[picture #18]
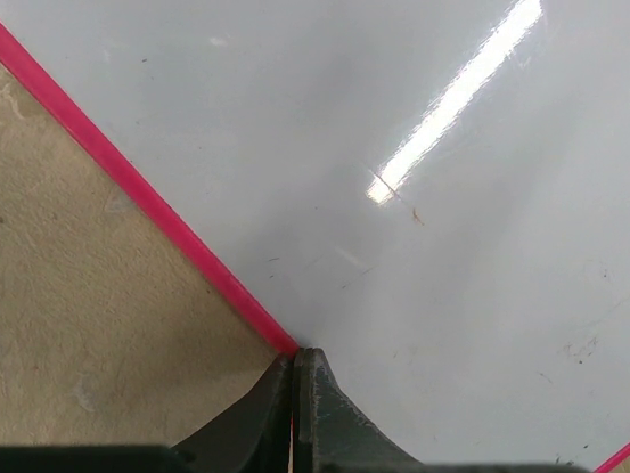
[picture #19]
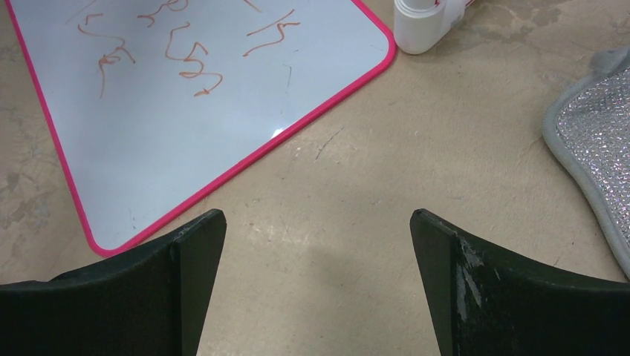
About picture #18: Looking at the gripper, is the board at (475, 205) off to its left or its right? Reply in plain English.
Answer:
Relative to the gripper, the board at (475, 205) is on the right.
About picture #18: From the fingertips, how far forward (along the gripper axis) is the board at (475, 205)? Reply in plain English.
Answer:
The approach depth from the fingertips to the board at (475, 205) is about 35 mm.
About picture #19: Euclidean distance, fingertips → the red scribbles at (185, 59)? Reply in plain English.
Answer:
Straight-line range from the fingertips to the red scribbles at (185, 59): 236 mm.
